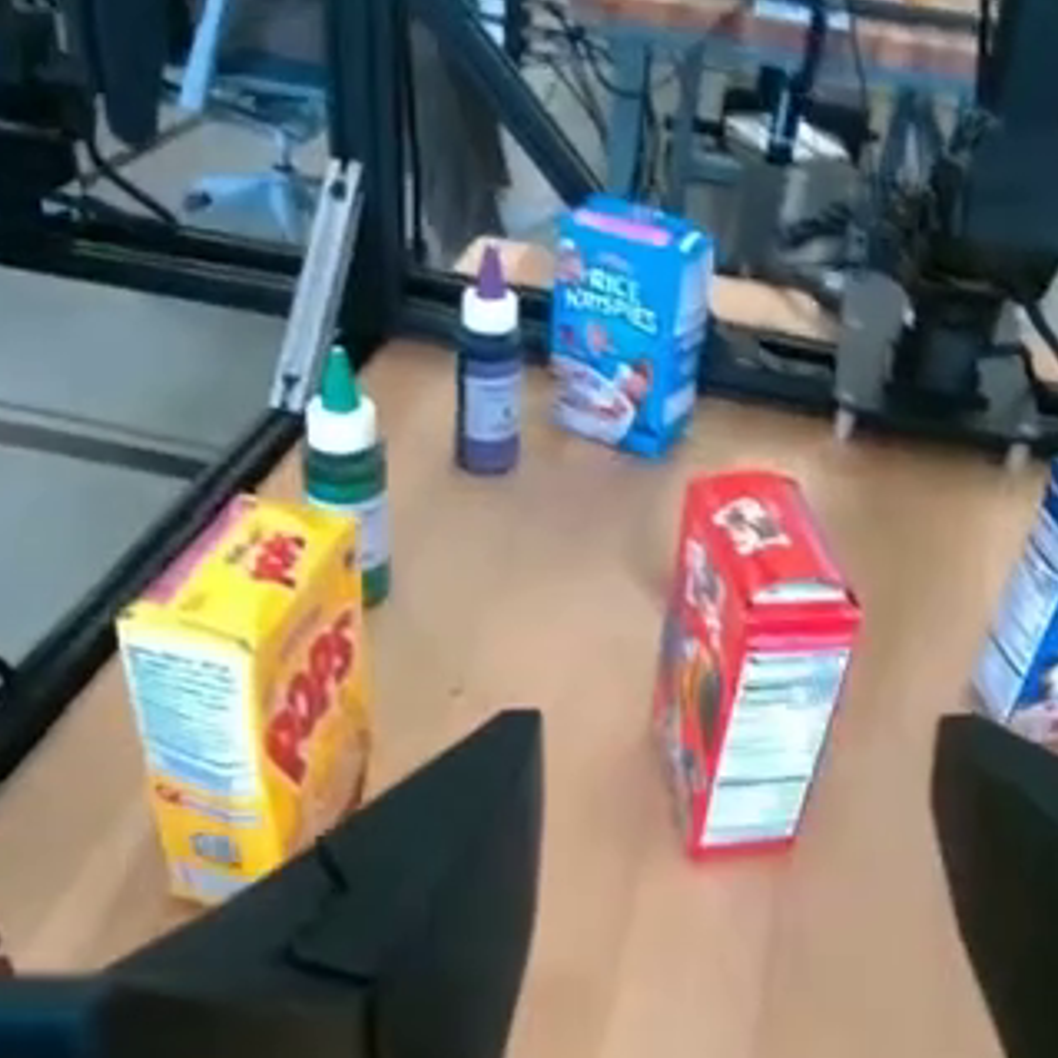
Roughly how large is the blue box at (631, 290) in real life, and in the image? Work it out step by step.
Actual span ≈ 13.0 cm
Opposite edges: (614, 445), (641, 208)
Apparent span = √((641 - 614)² + (445 - 208)²) = 239 px
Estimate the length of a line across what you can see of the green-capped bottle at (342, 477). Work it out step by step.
Actual span ≈ 3.2 cm
Opposite edges: (307, 482), (386, 471)
Apparent span = √((386 - 307)² + (482 - 471)²) = 80 px
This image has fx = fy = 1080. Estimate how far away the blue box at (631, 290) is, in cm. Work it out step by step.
Distance from the camera = focal length · actual span / apparent span = 1080 · 13.0 / 239 = 58.7 cm
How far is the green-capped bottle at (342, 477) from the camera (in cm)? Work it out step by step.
Distance from the camera = focal length · actual span / apparent span = 1080 · 3.2 / 80 = 43.2 cm
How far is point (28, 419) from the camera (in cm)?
201.0
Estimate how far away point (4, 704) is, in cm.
41.7
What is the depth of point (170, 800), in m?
0.326
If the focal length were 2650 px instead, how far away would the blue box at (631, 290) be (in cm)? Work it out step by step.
Distance from the camera = focal length · actual span / apparent span = 2650 · 13.0 / 239 = 144.1 cm
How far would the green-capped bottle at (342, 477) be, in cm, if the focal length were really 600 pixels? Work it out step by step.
Distance from the camera = focal length · actual span / apparent span = 600 · 3.2 / 80 = 24.0 cm
